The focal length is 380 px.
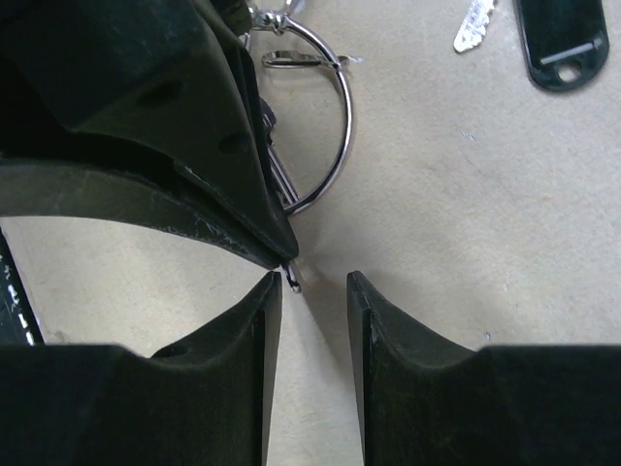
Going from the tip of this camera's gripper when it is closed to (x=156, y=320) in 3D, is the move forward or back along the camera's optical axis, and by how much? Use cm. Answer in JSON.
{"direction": "forward", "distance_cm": 4.4}

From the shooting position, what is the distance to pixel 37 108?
0.060 meters

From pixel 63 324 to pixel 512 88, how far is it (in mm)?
257

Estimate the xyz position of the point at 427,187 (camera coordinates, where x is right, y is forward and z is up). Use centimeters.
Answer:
(4.1, 14.3, 1.9)

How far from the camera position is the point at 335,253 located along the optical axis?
0.515 feet

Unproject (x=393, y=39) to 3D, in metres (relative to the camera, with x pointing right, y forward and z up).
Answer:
(0.030, 0.147, 0.077)

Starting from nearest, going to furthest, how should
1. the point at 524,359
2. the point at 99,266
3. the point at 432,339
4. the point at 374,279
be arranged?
the point at 524,359, the point at 432,339, the point at 374,279, the point at 99,266

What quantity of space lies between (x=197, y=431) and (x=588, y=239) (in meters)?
0.129

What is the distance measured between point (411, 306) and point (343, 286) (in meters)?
0.028

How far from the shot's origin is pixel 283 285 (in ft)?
0.544

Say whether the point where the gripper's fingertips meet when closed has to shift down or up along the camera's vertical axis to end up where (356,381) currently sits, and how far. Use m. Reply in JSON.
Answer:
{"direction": "down", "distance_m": 0.032}

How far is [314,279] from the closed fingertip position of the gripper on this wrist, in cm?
1.1

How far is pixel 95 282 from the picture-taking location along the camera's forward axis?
0.211 metres

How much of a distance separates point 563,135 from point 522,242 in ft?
0.124

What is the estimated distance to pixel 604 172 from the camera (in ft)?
0.399

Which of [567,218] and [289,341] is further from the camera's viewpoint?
[289,341]

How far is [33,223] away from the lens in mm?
231

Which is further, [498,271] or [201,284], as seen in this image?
[201,284]

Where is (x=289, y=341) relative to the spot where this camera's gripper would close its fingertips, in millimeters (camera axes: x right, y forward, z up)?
(-11, 16, -29)

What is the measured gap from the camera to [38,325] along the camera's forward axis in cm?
23.0

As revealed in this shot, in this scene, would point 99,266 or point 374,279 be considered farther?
point 99,266

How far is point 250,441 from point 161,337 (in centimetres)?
12.7

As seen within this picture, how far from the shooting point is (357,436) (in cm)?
15.4

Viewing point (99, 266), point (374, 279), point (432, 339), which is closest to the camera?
point (432, 339)

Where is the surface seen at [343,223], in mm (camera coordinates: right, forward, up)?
(11, 156, 6)

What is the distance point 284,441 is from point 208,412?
128mm

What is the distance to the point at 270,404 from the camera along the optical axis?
0.113 meters
